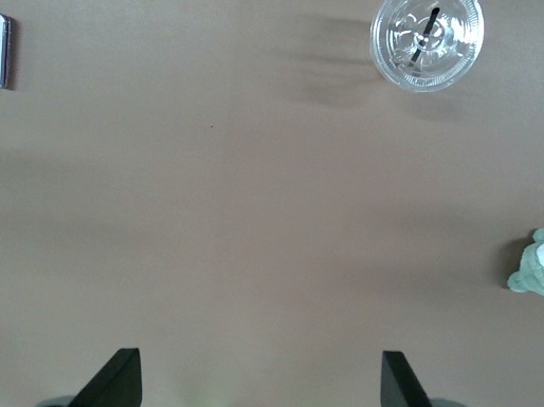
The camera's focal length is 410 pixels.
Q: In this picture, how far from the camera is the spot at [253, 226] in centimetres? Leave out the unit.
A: 57.0
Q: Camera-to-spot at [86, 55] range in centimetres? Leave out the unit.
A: 52.6
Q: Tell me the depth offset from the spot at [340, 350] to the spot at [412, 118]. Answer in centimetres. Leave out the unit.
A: -9.6
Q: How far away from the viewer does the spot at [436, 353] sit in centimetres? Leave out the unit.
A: 60.2
